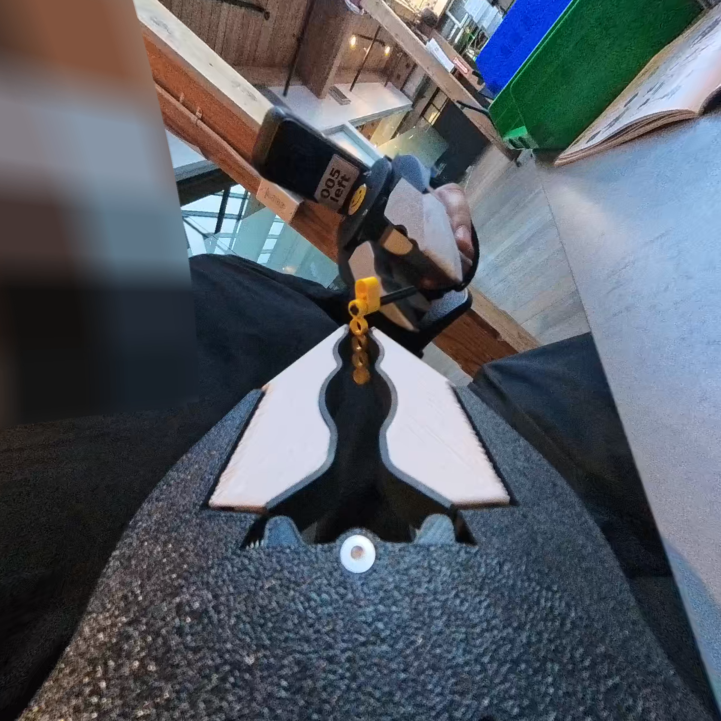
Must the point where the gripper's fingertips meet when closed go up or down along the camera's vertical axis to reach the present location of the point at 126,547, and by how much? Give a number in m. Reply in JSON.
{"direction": "down", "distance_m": 0.049}

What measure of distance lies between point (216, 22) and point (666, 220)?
14.633ft

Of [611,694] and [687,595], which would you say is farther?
[687,595]

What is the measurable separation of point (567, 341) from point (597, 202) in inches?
5.91

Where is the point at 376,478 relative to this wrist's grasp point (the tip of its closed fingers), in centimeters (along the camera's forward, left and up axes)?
(8.5, -1.3, -10.7)

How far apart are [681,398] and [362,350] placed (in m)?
0.12

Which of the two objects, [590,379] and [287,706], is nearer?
[287,706]

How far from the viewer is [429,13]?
14.973 feet

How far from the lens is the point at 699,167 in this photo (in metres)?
0.17

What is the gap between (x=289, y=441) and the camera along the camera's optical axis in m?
0.08

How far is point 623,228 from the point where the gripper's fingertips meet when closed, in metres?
0.19

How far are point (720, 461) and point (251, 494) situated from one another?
0.433ft

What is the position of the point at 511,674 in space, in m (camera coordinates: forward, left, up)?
(0.040, -0.020, -0.041)

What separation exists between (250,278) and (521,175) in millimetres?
4127

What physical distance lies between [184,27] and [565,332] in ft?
5.16

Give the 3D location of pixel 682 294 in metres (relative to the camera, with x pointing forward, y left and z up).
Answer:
(0.132, -0.140, 0.029)

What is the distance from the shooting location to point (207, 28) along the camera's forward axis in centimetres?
287.6

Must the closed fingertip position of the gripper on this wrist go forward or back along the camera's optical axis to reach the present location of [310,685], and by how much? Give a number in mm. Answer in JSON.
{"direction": "back", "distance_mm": 114}

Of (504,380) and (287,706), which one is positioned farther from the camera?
(504,380)

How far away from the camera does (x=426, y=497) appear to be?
6.5cm

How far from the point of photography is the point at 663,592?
0.17 metres

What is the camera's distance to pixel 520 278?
1836 mm

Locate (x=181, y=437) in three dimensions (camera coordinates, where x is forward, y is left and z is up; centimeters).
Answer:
(21.9, 12.9, -5.6)

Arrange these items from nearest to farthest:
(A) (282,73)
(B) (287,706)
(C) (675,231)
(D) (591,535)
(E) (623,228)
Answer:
1. (B) (287,706)
2. (D) (591,535)
3. (C) (675,231)
4. (E) (623,228)
5. (A) (282,73)

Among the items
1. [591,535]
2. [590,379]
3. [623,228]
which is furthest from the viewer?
[590,379]

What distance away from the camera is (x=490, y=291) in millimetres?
2065

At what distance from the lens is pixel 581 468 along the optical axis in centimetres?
25.4
